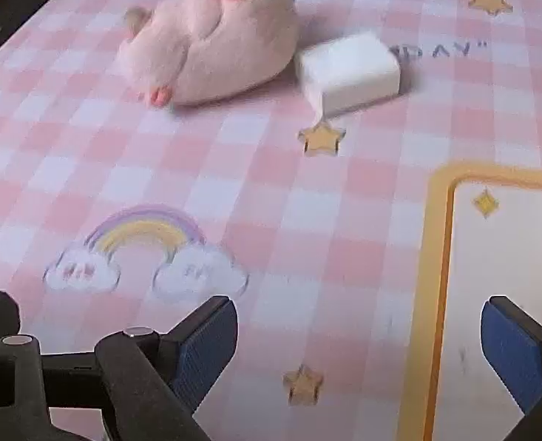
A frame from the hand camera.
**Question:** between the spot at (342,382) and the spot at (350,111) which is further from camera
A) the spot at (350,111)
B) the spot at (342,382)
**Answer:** A

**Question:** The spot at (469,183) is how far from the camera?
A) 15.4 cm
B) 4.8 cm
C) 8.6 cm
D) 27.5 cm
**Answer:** D

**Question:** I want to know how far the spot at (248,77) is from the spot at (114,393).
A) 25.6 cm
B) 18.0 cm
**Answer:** A

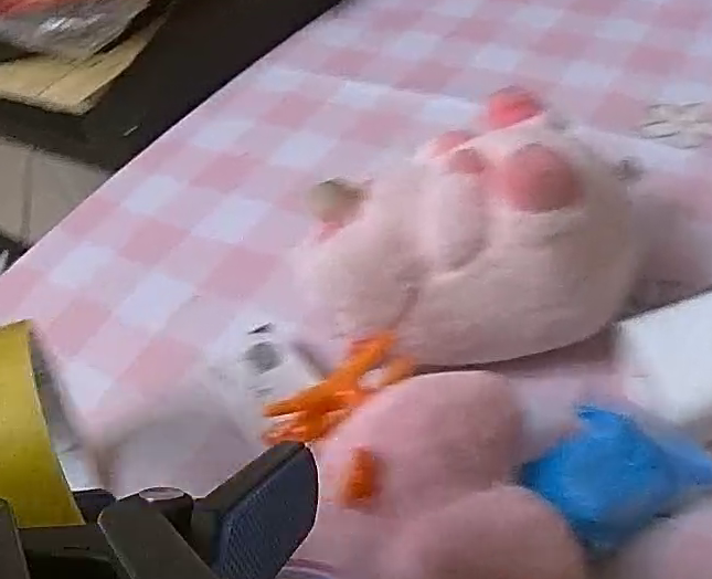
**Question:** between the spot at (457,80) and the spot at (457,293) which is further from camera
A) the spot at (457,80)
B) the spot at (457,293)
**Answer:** A

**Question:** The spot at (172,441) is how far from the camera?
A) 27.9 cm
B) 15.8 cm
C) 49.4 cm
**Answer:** A

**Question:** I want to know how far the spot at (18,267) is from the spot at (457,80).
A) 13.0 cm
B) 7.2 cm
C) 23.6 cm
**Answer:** C

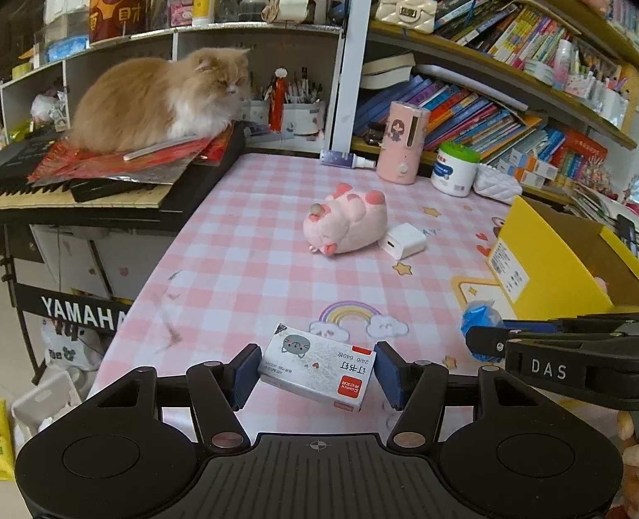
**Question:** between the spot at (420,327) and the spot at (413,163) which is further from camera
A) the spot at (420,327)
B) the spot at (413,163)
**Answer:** B

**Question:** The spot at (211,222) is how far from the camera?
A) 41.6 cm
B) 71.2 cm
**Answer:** A

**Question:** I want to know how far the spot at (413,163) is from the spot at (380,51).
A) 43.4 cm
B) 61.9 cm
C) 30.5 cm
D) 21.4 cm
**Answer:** C

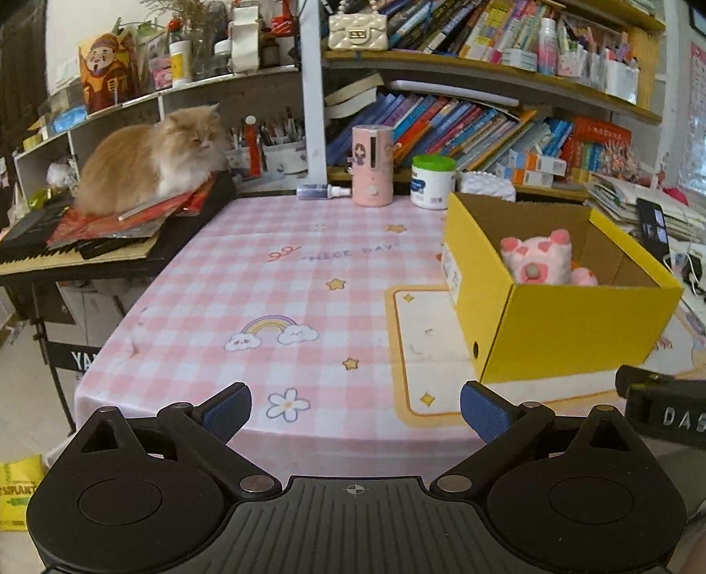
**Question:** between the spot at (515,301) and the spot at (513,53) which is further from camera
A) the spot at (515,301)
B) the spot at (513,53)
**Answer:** B

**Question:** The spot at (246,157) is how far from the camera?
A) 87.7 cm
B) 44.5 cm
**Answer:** A

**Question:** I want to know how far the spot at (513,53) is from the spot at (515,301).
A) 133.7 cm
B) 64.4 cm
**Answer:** B

